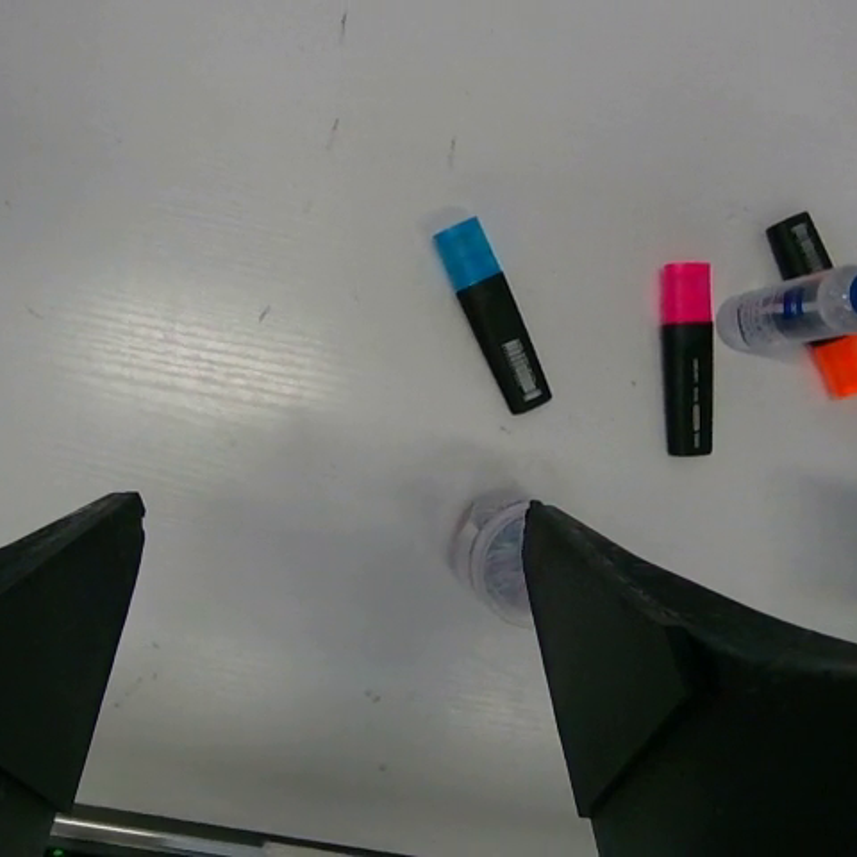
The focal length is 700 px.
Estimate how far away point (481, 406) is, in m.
0.380
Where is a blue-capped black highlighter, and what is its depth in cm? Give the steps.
Position in the image: (482, 290)
Endpoints: (454, 225), (533, 407)
Apparent size = √((533 − 454)² + (407 − 225)²) = 198 px
Actual size ≈ 10.3 cm
Depth = focal length × actual size / apparent size = 700 × 10.3 / 198 = 36.4 cm
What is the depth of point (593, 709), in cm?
10.4
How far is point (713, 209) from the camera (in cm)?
39.0
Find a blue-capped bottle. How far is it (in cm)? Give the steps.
Position in the image: (840, 302)
Endpoints: (816, 274), (831, 336)
Apparent size = √((831 − 816)² + (336 − 274)²) = 64 px
Actual size ≈ 3.0 cm
Depth = focal length × actual size / apparent size = 700 × 3.0 / 64 = 32.8 cm
